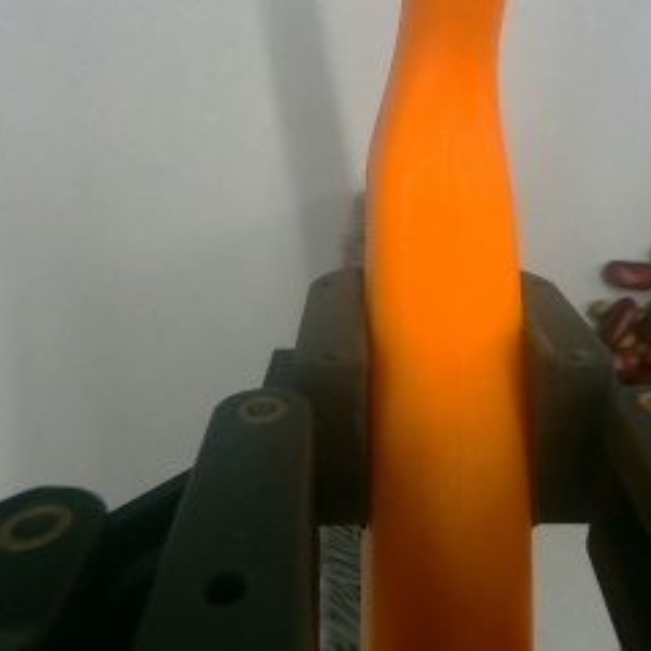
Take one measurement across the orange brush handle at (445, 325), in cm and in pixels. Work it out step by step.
Actual size ≈ 2.2 cm
Edge pixels: (370, 325), (519, 325)
Size in the image = 519 − 370 = 149 px
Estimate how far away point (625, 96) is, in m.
0.167
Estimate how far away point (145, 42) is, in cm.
16.1
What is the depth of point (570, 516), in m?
0.083
